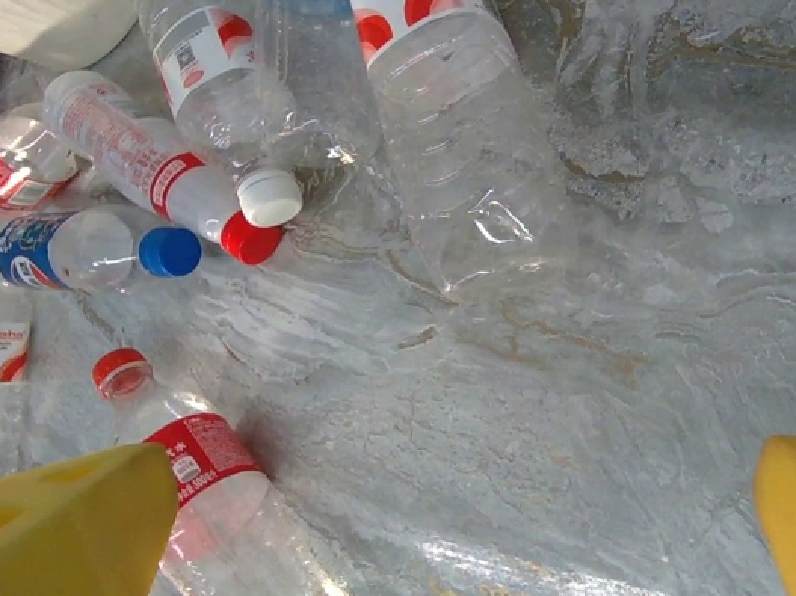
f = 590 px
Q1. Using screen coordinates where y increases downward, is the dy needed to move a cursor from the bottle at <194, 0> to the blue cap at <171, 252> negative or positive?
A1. positive

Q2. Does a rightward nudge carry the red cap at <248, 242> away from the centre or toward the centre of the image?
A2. toward the centre

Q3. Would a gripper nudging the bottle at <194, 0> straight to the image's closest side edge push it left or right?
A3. left

